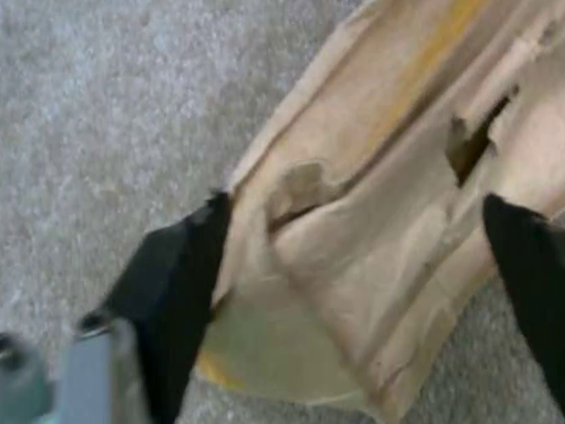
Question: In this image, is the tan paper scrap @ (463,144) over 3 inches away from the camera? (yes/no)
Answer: Yes

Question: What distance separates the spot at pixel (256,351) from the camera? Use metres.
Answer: The spot at pixel (256,351) has a depth from the camera of 0.115 metres.

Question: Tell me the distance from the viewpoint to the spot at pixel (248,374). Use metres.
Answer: In this image, the depth of the spot at pixel (248,374) is roughly 0.120 metres.

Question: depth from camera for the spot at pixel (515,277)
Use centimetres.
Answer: Measured from the camera, the spot at pixel (515,277) is 9.9 centimetres away.

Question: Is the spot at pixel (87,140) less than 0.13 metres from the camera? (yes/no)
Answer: No

